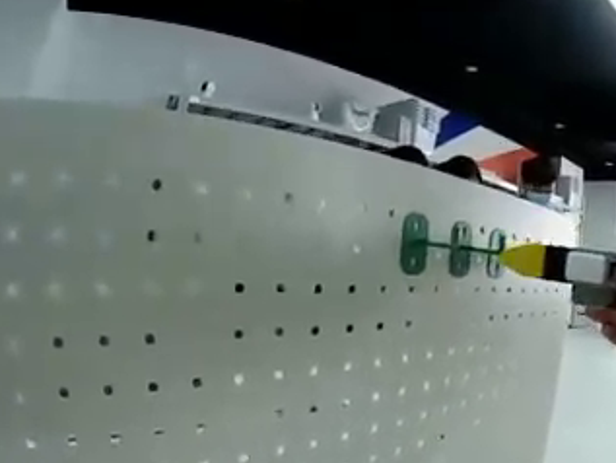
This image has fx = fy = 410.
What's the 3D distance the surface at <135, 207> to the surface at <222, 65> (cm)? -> 283.3
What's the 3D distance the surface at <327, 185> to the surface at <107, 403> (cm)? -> 17.8
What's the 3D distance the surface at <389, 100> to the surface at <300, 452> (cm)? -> 347.1
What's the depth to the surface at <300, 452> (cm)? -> 24.2
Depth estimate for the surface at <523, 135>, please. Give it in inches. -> 163.4
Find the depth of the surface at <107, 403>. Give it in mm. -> 187
